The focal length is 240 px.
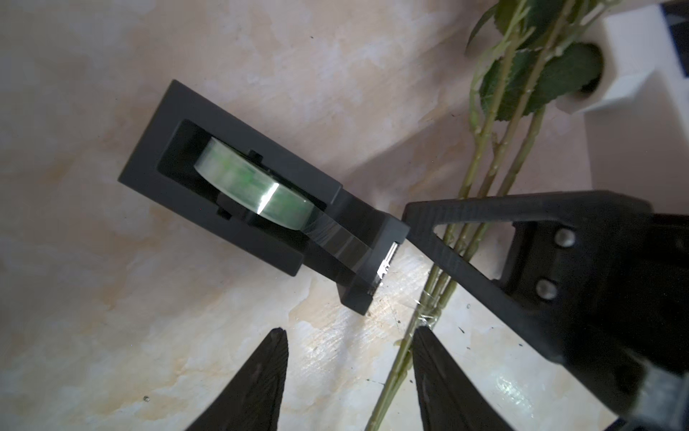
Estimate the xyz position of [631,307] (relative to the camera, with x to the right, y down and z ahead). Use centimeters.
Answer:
(10.1, 3.3, 8.5)

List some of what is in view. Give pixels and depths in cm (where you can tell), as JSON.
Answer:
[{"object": "tape", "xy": [253, 193], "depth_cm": 8.6}, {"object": "clear band", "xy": [428, 311]}]

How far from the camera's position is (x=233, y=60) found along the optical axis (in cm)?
14.7

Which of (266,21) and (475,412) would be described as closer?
(475,412)

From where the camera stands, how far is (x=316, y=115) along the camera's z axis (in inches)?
6.11

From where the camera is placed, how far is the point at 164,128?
94 mm

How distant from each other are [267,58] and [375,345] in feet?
0.626

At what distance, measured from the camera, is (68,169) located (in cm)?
13.8

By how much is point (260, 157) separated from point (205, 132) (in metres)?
0.026

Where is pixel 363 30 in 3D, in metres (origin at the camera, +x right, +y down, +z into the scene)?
(0.011, -0.108, 0.156)

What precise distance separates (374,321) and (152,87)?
195 millimetres

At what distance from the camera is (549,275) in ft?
0.324

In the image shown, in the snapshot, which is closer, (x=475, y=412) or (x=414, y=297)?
(x=475, y=412)

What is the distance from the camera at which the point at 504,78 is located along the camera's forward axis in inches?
4.45

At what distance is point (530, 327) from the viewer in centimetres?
9.8

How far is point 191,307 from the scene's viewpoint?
0.150 m

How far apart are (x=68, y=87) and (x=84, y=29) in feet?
0.104
